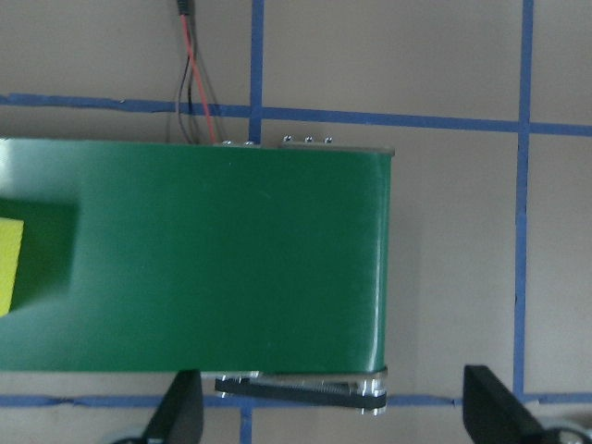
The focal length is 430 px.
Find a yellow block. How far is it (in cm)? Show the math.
Location: (8, 264)
Edge pixels: (12, 219), (12, 304)
Span in the image = 304 − 219 = 85 px
Real span ≈ 5.4 cm
Depth = focal length × real span ÷ span in the image = 430 × 5.4 ÷ 85 = 27.3 cm
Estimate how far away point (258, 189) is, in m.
0.284
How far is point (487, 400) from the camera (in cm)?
12.7
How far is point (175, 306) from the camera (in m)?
0.281
